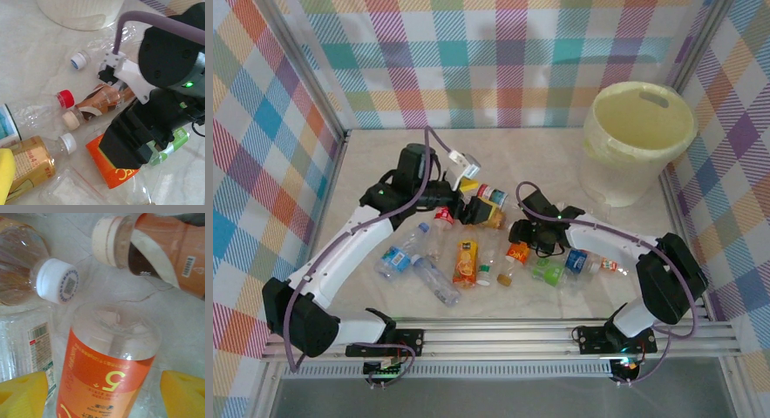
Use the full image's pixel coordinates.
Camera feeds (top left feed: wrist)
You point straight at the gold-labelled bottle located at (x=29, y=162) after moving 113 millimetres to the left and 139 millimetres down.
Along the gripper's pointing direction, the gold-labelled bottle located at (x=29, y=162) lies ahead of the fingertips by 126 millimetres.
